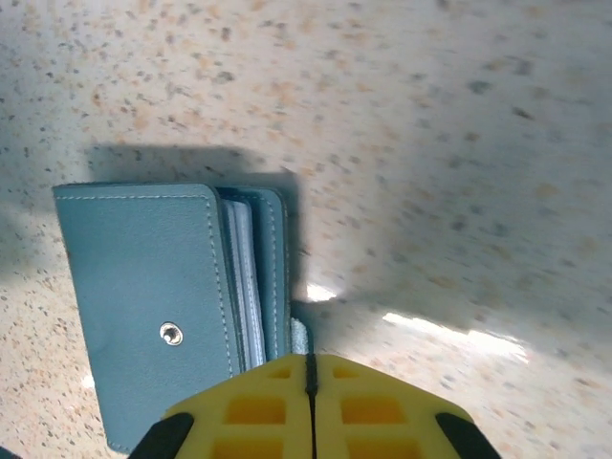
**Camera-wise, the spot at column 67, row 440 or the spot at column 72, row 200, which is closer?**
The spot at column 72, row 200

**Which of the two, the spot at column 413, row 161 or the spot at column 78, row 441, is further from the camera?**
The spot at column 78, row 441

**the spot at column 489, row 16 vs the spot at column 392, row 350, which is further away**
The spot at column 392, row 350

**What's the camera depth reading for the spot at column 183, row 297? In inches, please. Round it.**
About 5 in

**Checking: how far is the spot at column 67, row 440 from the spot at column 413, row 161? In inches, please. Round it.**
About 9 in

